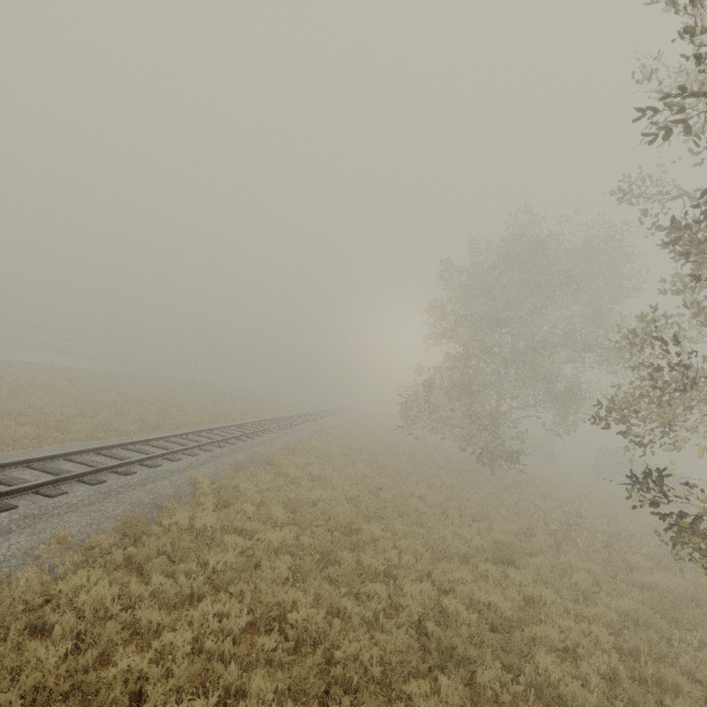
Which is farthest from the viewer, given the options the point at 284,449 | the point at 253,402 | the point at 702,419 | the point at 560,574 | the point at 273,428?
the point at 253,402

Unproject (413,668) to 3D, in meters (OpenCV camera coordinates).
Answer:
(0.96, 5.02, 5.62)

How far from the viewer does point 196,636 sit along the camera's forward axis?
5.36m

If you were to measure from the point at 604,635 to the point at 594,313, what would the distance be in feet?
64.2

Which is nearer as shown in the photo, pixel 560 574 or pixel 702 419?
pixel 702 419

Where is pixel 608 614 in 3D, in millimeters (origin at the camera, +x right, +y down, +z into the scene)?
(5574, 5719, 7738)

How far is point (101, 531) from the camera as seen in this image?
23.6ft

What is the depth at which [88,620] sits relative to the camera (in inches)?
197

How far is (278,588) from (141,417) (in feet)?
54.9

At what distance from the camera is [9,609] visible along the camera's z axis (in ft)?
16.3

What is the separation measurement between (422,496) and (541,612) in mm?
7552

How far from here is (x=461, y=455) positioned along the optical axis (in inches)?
1150

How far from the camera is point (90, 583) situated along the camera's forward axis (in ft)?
18.5

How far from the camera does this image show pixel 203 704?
3.92 m

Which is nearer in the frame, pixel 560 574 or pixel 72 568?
pixel 72 568

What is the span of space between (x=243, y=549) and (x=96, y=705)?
3790mm

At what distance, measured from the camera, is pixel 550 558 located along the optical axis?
432 inches

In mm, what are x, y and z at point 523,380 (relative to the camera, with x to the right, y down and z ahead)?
(9549, 1524, 19906)

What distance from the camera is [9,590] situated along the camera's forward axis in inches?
210

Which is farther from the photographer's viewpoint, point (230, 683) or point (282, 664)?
point (282, 664)

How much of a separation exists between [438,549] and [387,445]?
16654 millimetres

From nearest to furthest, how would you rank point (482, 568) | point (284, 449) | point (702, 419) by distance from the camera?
1. point (702, 419)
2. point (482, 568)
3. point (284, 449)

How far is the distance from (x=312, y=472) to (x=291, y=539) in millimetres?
7157
